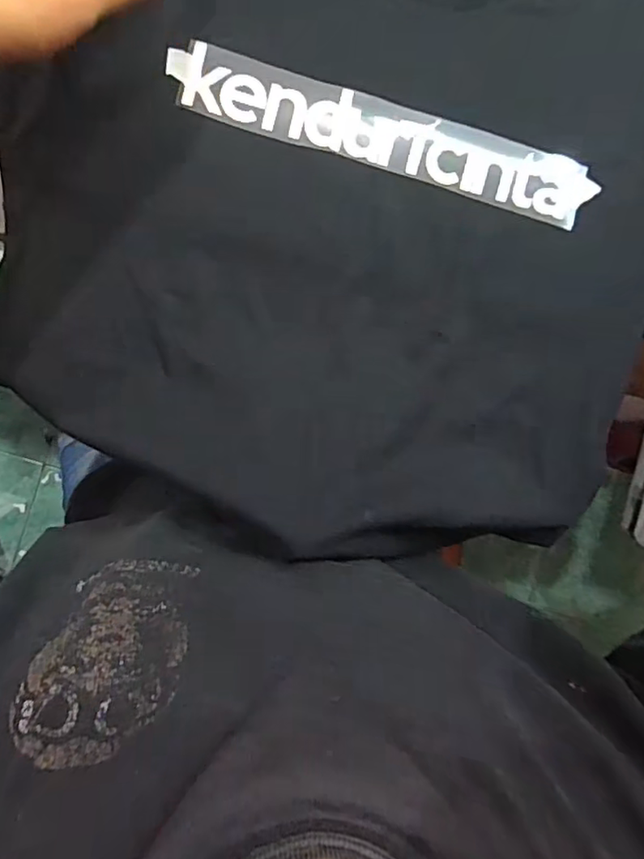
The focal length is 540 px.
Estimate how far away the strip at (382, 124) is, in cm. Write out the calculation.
Endpoints: (164, 67), (590, 201)
True size ~ 32.3 cm
Size in the image = sqrt((590 - 164)**2 + (201 - 67)**2) = 447 px
Depth = focal length * true size / size in the image = 540 * 32.3 / 447 = 39.0 cm
